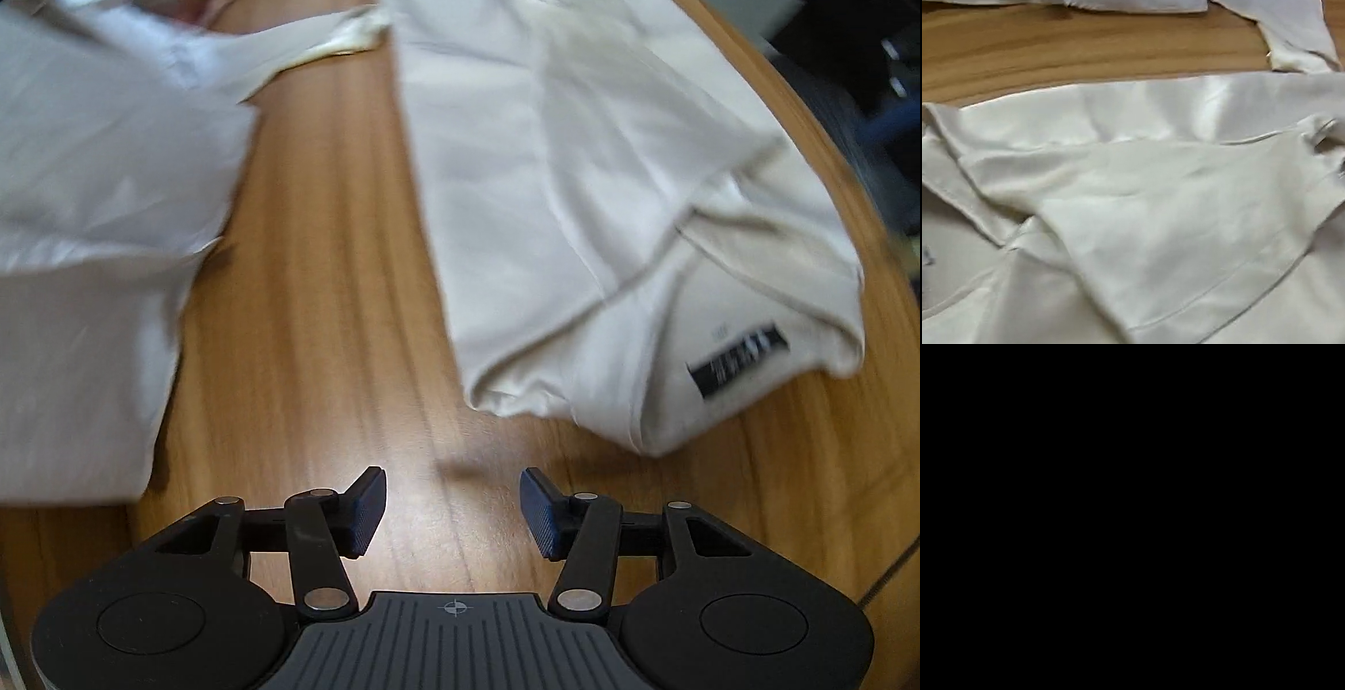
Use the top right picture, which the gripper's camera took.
Who is nearer to the camera, pixel (936, 124) or the cream short-sleeved cotton shirt at (1173, 238)?
The cream short-sleeved cotton shirt at (1173, 238)
Distance of pixel (934, 143) from the lens?
33.5 centimetres
what depth is pixel (1320, 230) at
30.8 centimetres
What is the depth value of pixel (1065, 298)?
24.4 centimetres
Is pixel (1192, 118) nearer than 90 centimetres to the camera or not? Answer yes or no.
Yes
Pixel (1010, 341) vs pixel (1058, 70), which is nearer the lens?
Pixel (1010, 341)
Measure pixel (934, 143) to the cream short-sleeved cotton shirt at (1173, 238), straight line.
18.2 centimetres
